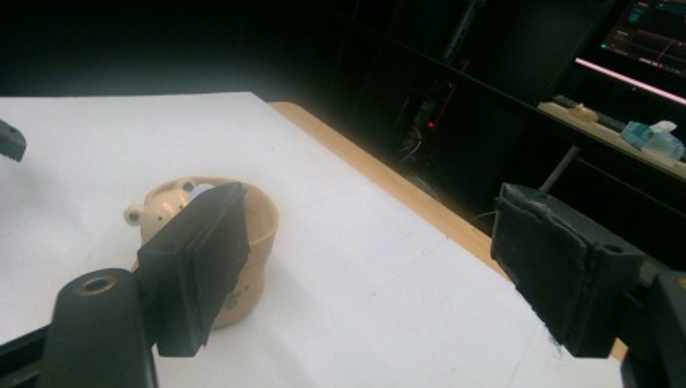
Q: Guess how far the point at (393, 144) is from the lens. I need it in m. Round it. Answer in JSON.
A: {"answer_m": 1.89}
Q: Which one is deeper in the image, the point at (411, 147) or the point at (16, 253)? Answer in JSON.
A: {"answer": "point at (411, 147)"}
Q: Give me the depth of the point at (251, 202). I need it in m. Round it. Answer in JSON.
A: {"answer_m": 0.24}
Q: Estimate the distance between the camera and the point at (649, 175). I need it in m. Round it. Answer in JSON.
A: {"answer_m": 0.85}
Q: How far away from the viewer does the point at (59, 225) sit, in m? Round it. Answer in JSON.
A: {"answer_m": 0.26}
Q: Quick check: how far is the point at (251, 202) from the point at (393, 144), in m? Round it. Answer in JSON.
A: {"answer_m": 1.70}
